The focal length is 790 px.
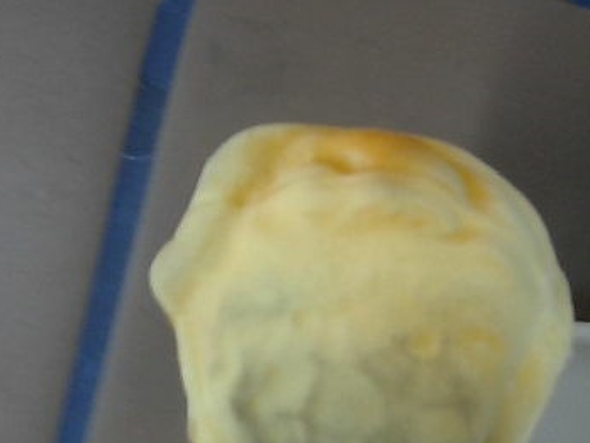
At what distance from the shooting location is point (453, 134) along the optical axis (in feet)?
0.776

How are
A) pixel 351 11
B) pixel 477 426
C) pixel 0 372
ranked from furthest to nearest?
pixel 0 372, pixel 351 11, pixel 477 426

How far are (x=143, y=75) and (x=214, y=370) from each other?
11.9 cm

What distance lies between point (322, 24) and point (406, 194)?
0.102 meters

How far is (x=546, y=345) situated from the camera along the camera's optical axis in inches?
6.23

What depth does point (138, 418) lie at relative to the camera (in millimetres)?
254

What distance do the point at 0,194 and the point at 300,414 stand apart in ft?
0.477

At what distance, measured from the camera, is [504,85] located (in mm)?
234

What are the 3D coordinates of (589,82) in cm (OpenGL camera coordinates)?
(8.6, 4.1, -23.3)

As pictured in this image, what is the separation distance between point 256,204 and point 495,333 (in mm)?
51

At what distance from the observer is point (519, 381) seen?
153 millimetres

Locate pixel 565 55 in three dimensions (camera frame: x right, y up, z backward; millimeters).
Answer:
(79, 49, -232)

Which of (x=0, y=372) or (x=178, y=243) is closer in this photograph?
(x=178, y=243)

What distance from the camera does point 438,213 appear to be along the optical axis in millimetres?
147

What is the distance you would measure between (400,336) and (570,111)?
0.126 m

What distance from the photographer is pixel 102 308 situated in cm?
24.8

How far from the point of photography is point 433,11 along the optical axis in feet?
0.758

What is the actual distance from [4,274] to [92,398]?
4.8cm

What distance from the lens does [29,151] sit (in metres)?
0.241

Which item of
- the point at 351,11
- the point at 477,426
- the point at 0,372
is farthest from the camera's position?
the point at 0,372

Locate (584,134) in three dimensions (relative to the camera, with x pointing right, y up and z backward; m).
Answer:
(0.086, 0.026, -0.235)

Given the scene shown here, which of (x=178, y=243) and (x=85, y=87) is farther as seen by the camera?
(x=85, y=87)
